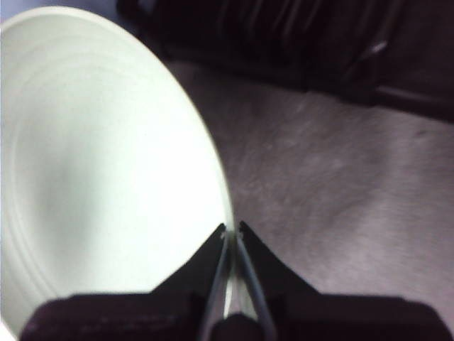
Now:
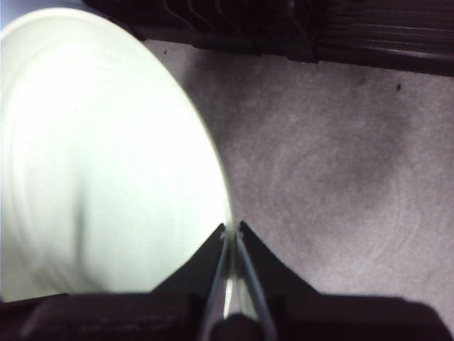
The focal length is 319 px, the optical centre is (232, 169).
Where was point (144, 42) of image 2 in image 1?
[172, 63]
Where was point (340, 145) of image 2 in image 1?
[391, 199]
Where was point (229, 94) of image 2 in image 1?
[265, 128]
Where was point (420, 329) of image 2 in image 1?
on the gripper
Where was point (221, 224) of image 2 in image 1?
on the gripper
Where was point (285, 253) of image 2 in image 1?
hidden
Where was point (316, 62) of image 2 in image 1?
[370, 107]
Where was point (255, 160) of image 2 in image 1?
[289, 203]
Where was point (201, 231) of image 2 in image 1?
hidden
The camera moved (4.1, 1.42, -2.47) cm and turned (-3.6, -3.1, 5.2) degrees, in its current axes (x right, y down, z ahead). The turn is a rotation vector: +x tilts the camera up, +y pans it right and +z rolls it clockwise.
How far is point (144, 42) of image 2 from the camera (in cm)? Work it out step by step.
Match in image 1: (172, 63)
Lens distortion: small
Corrected for the turn = (172, 63) rotated by (3.6, 3.1, -5.2) degrees = (178, 47)
Parallax in x = 178 - 144 = 34 px
Pixels from centre = 178 - 232 = -54 px
Depth = (focal length * move right - pixels from centre * move ahead) / parallax = (319 * 4.1 - (-54) * (-2.47)) / 34 = (1307.9 - 133.38) / 34 = 1174.52 / 34 = 34.5 cm
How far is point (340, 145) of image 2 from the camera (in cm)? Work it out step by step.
Match in image 1: (391, 199)
Lens distortion: small
Corrected for the turn = (391, 199) rotated by (3.6, 3.1, -5.2) degrees = (414, 164)
Parallax in x = 414 - 340 = 74 px
Pixels from centre = 414 - 232 = 182 px
Depth = (focal length * move right - pixels from centre * move ahead) / parallax = (319 * 4.1 - 182 * (-2.47)) / 74 = (1307.9 - (-449.54)) / 74 = 1757.44 / 74 = 23.7 cm
